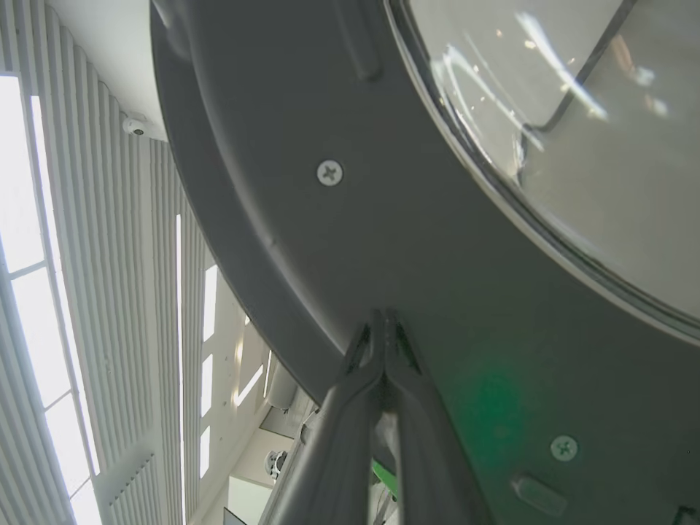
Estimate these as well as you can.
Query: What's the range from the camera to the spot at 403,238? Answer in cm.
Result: 12.1 cm
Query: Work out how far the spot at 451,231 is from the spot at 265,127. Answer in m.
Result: 0.072 m
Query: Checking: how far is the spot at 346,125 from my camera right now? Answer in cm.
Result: 12.0 cm
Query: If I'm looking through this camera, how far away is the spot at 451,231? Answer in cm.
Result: 12.0 cm
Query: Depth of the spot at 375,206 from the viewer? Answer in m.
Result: 0.120 m
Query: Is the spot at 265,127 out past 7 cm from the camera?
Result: Yep
